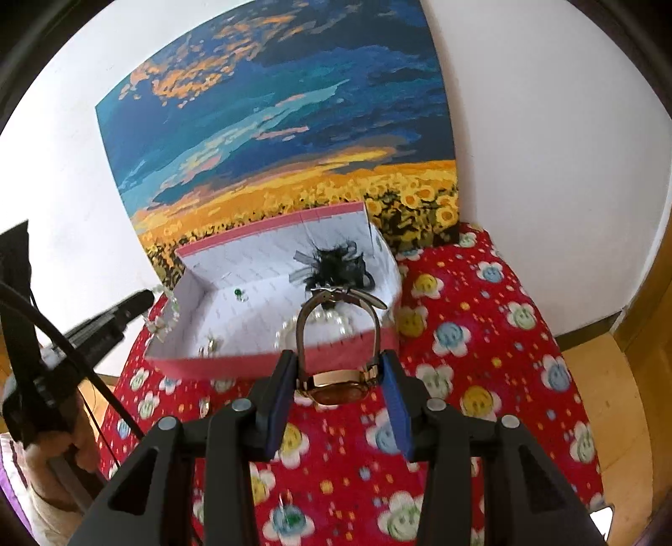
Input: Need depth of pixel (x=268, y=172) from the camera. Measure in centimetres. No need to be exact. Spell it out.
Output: twenty-eight centimetres
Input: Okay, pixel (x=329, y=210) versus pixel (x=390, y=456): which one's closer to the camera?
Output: pixel (x=390, y=456)
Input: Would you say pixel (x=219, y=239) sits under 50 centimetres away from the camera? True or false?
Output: true
